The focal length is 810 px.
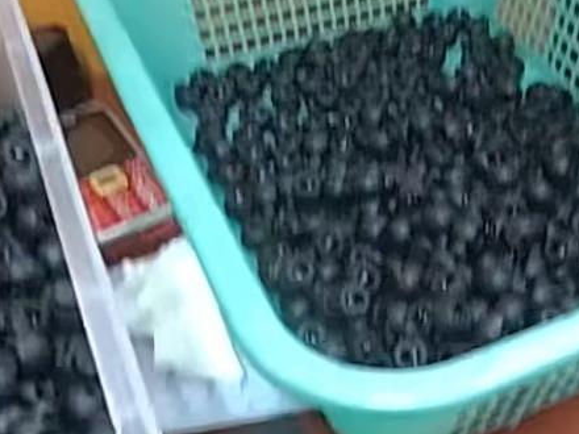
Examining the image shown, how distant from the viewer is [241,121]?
1.700ft

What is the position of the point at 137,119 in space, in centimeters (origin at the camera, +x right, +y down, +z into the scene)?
(-6.4, -4.1, 37.4)

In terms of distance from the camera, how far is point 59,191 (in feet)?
0.894

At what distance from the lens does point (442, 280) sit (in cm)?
35.6

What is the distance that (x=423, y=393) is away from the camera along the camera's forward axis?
26.1cm

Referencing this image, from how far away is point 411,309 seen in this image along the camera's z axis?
1.169ft

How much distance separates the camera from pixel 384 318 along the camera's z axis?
36.9 cm

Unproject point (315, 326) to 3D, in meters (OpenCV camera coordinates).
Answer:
(0.012, 0.050, 0.368)

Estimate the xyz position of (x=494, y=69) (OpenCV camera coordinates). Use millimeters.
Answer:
(136, -98, 537)

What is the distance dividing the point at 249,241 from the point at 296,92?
13.5 centimetres

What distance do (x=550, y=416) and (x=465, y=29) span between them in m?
0.313

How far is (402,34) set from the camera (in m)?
0.569

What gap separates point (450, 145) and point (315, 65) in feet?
0.432

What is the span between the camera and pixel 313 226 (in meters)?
0.419

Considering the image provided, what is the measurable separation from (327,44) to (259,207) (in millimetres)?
167

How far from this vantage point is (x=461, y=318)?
0.335 meters

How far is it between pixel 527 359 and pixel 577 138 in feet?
0.762
